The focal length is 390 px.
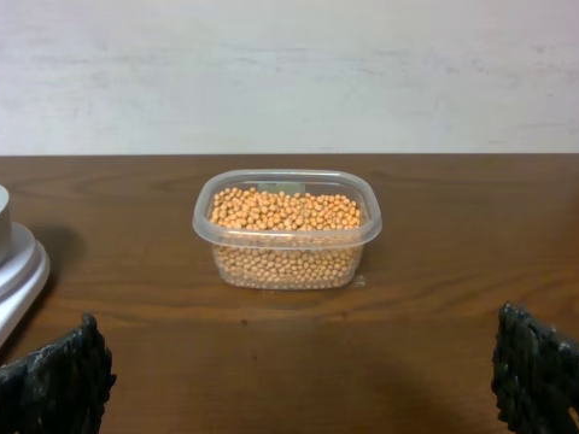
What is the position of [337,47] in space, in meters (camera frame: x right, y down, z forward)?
(0.065, -0.231, 0.531)

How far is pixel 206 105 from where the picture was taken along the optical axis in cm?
56.0

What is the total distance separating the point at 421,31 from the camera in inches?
20.80

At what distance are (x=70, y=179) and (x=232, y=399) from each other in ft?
1.331

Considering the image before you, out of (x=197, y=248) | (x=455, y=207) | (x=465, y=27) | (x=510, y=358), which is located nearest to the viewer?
(x=510, y=358)

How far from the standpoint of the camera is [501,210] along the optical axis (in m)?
0.476

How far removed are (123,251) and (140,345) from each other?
129mm

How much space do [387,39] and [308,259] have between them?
36.7 centimetres

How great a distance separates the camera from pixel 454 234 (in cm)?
43.1

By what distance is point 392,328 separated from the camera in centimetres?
31.4

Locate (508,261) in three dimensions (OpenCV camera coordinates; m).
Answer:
(0.221, 0.045, 0.392)

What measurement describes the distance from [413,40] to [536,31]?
0.175 metres

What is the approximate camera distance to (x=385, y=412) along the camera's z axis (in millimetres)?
253

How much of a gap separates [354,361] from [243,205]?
169mm

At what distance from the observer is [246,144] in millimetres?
595

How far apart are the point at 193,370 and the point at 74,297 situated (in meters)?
0.139

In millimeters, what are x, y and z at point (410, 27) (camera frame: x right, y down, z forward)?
(164, -257, 524)

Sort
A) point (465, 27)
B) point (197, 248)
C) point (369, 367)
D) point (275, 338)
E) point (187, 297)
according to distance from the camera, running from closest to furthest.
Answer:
point (369, 367)
point (275, 338)
point (187, 297)
point (197, 248)
point (465, 27)

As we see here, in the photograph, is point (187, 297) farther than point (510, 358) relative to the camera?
Yes

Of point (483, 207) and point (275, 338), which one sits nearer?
point (275, 338)

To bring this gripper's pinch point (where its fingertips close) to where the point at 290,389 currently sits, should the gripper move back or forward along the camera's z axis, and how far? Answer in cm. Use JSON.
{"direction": "forward", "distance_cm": 17.2}

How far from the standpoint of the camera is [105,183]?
0.513 metres

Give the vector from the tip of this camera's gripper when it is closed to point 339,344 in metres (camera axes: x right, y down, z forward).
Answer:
(0.038, 0.063, 0.205)

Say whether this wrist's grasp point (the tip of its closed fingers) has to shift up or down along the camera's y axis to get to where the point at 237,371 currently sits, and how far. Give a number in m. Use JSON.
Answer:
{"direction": "down", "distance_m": 0.076}

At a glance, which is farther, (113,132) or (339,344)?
(113,132)

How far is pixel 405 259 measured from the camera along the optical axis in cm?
39.2

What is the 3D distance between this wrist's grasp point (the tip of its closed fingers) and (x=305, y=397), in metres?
0.189
